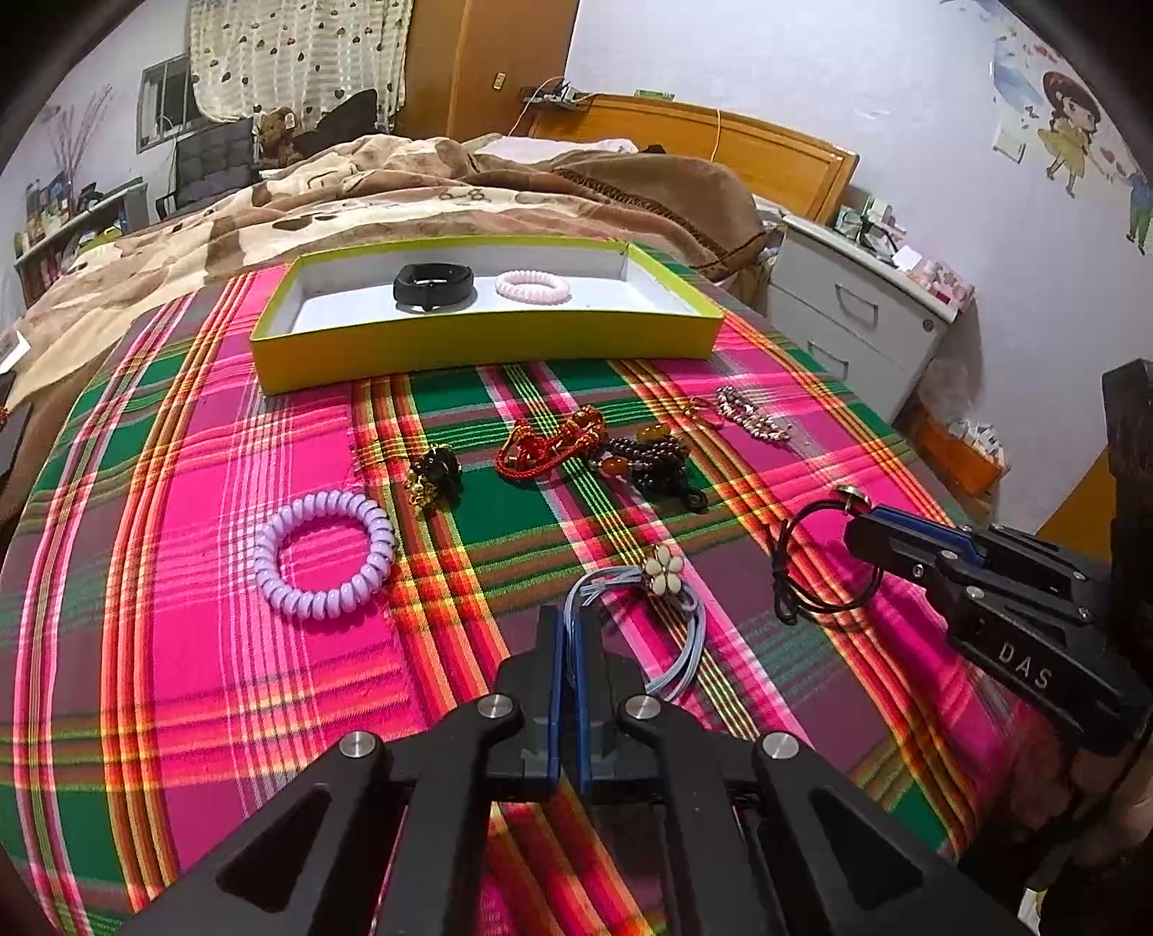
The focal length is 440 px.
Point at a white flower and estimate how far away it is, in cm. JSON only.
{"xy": [662, 567], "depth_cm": 14.9}
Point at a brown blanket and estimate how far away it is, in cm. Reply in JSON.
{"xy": [370, 190], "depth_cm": 77.5}
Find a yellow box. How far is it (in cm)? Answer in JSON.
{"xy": [294, 339], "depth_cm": 17.3}
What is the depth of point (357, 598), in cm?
12.7
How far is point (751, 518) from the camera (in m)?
0.187
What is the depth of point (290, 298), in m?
0.237
